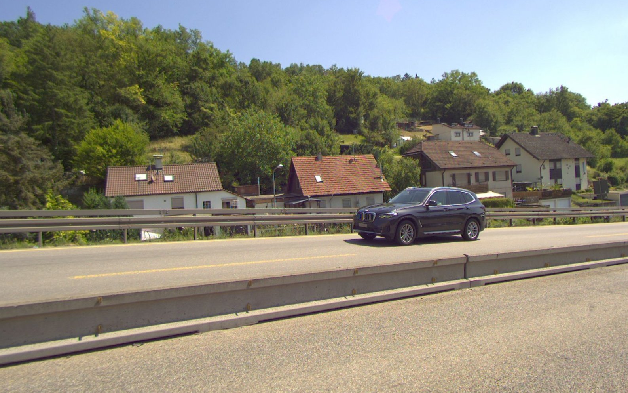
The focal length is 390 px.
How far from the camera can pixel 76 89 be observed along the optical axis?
166 feet

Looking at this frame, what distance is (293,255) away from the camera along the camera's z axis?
8725 mm

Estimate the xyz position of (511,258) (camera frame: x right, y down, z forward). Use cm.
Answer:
(351, 106, 703)

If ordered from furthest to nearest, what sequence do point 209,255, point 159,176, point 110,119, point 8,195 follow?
point 110,119 → point 159,176 → point 8,195 → point 209,255

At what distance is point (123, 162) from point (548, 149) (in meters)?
65.6

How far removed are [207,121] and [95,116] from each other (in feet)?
54.8

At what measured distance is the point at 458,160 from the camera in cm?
4957

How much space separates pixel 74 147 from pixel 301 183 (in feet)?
93.0

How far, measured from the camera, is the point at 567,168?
68.0 meters

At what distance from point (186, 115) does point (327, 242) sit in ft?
223

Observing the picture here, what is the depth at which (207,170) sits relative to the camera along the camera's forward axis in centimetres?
4197

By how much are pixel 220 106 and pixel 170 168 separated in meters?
39.5

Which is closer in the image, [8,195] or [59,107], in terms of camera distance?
[8,195]

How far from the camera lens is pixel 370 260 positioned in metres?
8.29

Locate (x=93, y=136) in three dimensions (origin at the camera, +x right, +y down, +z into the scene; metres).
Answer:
(-25.62, -6.63, 44.71)

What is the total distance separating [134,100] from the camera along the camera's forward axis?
6232cm

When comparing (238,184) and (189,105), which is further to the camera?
(189,105)

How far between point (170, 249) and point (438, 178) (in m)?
43.6

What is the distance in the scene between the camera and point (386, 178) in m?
47.4

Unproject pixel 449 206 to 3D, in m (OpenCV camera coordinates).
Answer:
(4.17, 0.32, 12.11)

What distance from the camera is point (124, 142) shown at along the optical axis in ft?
147

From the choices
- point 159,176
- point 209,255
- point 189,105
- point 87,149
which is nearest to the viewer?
point 209,255
